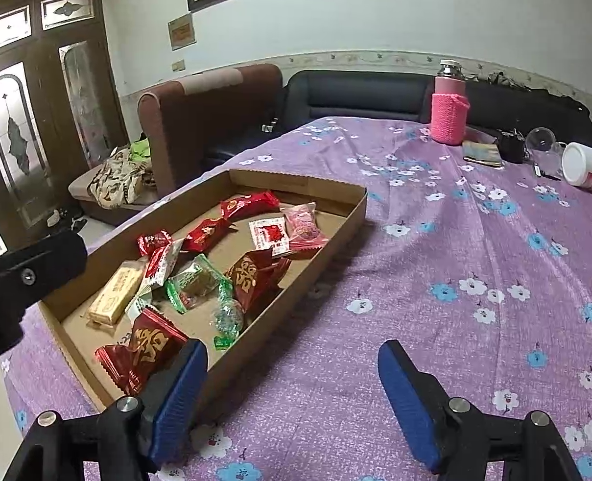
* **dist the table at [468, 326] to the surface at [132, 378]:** 245 mm.
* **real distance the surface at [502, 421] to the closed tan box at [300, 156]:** Not in view.
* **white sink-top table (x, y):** White sink-top table not found.
